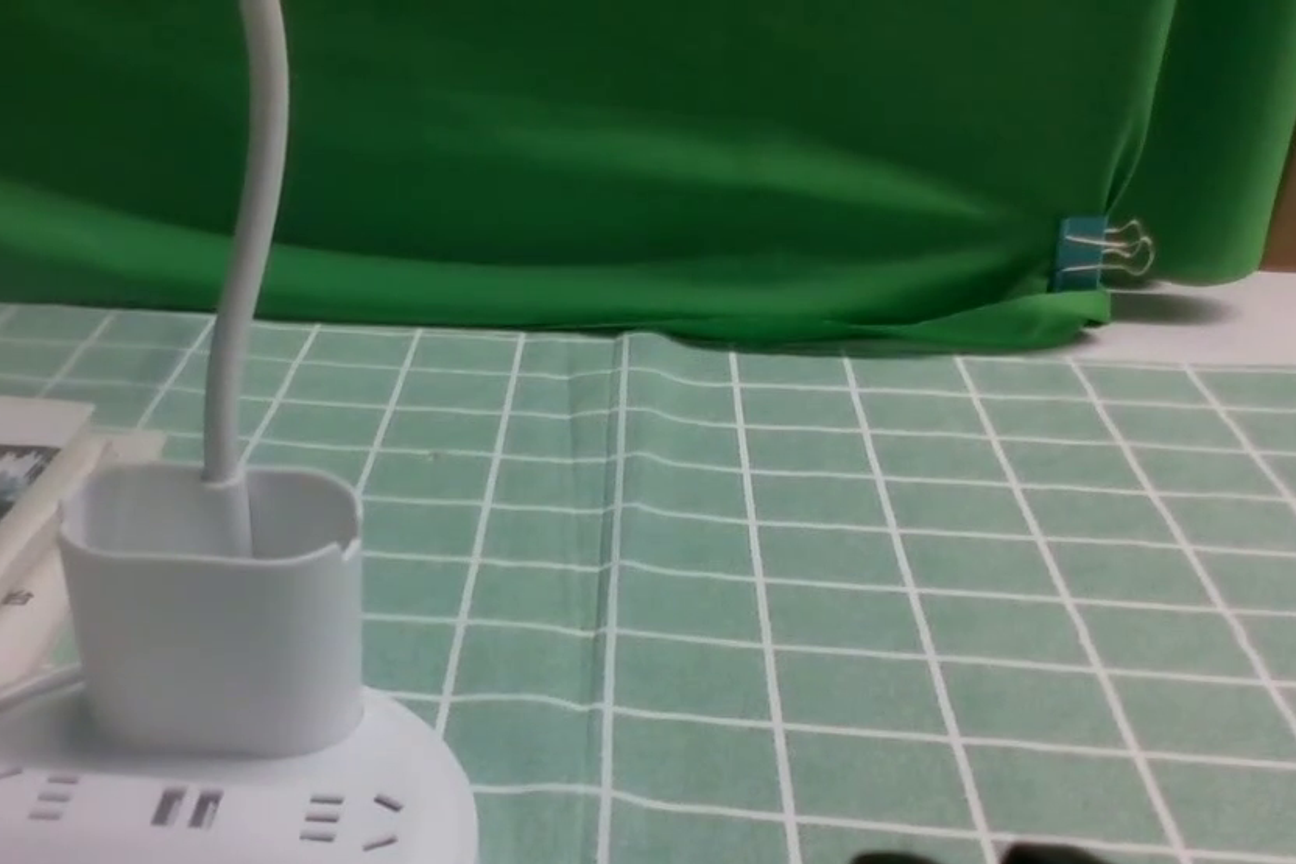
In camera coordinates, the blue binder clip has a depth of 25.6 in.
